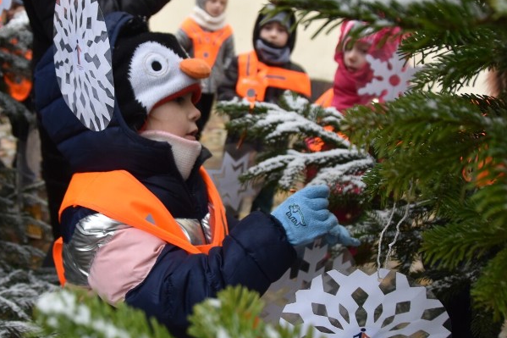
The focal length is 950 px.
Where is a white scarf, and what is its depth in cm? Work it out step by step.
Pixel: (179, 150)
Opposite edges: (144, 130), (195, 163)
Span in the image = √((195 - 144)² + (163 - 130)²) = 61 px
Physical span ≈ 9.6 cm
Distance from the camera = focal length × physical span / span in the image = 950 × 9.6 / 61 = 149.5 cm
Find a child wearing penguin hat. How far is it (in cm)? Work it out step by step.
Pixel: (162, 191)
Opposite edges: (51, 56), (223, 287)
Span in the image = √((223 - 51)² + (287 - 56)²) = 288 px
Physical span ≈ 43.8 cm
Distance from the camera = focal length × physical span / span in the image = 950 × 43.8 / 288 = 144.5 cm
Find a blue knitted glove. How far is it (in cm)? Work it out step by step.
Pixel: (305, 215)
Opposite edges: (285, 234), (329, 192)
Span in the image = √((329 - 285)² + (234 - 192)²) = 61 px
Physical span ≈ 8.6 cm
Distance from the camera = focal length × physical span / span in the image = 950 × 8.6 / 61 = 133.9 cm
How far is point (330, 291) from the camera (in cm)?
118.0
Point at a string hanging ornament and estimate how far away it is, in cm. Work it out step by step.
Pixel: (372, 311)
Opposite edges: (288, 304), (449, 324)
Span in the image = √((449 - 288)² + (324 - 304)²) = 162 px
Physical span ≈ 19.7 cm
Distance from the camera = focal length × physical span / span in the image = 950 × 19.7 / 162 = 115.5 cm
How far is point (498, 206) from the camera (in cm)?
81.9
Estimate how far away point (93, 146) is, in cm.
148.8
